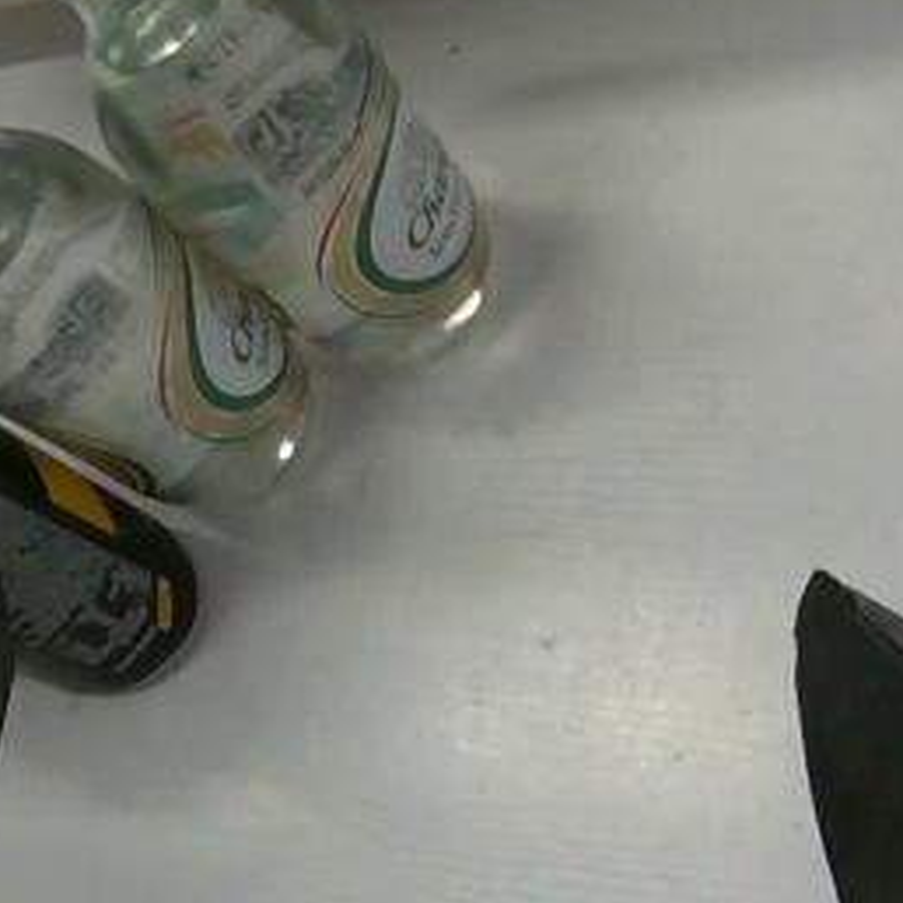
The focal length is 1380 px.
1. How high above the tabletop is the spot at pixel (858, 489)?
0.0 centimetres
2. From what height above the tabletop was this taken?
32.5 centimetres
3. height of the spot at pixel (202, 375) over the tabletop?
6.4 centimetres
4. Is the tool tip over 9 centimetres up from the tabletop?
Yes
